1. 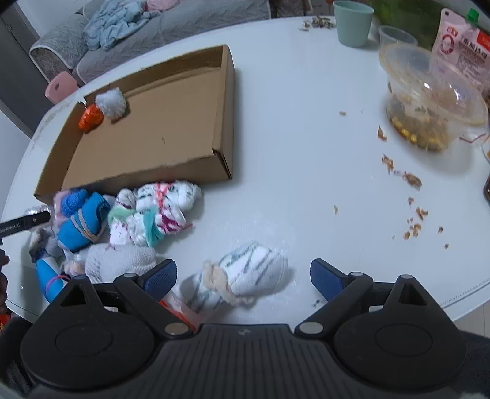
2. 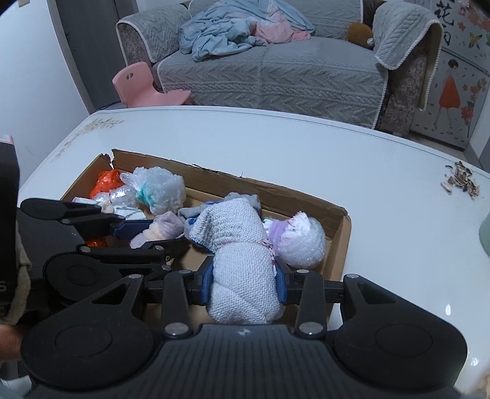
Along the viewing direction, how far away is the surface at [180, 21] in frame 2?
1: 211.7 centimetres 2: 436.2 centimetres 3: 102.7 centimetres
3

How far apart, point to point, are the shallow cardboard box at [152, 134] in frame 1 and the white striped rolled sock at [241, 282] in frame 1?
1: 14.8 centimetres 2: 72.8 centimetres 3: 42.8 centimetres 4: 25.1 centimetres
4

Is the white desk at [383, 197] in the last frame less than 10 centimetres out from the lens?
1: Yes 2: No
2

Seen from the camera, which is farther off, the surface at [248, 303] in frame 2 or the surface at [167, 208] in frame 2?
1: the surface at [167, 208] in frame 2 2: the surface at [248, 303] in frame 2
1

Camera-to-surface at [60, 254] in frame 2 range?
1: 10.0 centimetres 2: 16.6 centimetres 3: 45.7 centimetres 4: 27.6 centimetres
1

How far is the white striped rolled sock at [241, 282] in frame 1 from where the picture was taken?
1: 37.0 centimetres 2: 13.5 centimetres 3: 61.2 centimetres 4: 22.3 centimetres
2

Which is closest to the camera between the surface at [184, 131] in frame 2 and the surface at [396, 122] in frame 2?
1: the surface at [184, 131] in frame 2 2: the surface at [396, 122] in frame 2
1

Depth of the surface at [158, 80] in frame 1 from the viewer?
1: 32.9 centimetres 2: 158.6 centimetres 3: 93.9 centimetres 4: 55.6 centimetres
1

